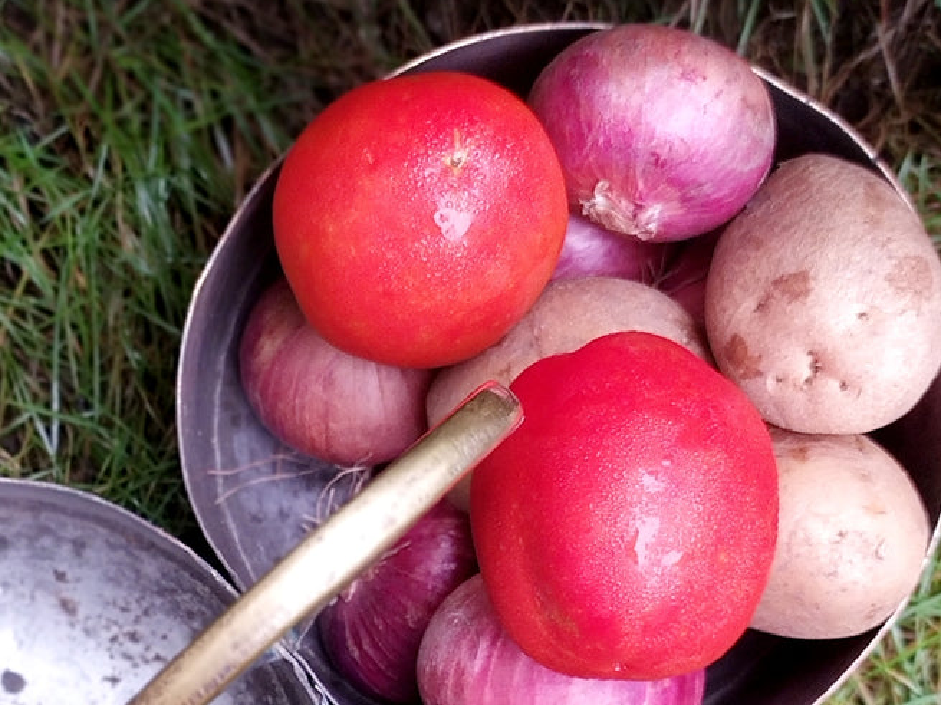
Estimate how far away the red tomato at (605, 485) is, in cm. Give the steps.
Endpoints: (624, 332), (624, 680)
Real size ≈ 7.7 cm
Apparent size = 680 − 332 = 348 px
Focal length ≈ 1710 px
Depth = focal length × real size / apparent size = 1710 × 7.7 / 348 = 37.8 cm
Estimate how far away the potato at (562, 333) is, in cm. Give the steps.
Endpoints: (428, 391), (694, 322)
Real size ≈ 6.9 cm
Apparent size = √((694 − 428)² + (391 − 322)²) = 275 px
Depth = focal length × real size / apparent size = 1710 × 6.9 / 275 = 42.9 cm
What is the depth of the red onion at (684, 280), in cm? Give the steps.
Endpoints: (714, 231), (697, 328)
Real size ≈ 2.6 cm
Apparent size = √((714 − 697)² + (328 − 231)²) = 98 px
Depth = focal length × real size / apparent size = 1710 × 2.6 / 98 = 45.4 cm
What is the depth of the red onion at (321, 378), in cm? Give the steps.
Endpoints: (244, 330), (417, 440)
Real size ≈ 5.3 cm
Apparent size = √((417 − 244)² + (440 − 330)²) = 205 px
Depth = focal length × real size / apparent size = 1710 × 5.3 / 205 = 44.2 cm
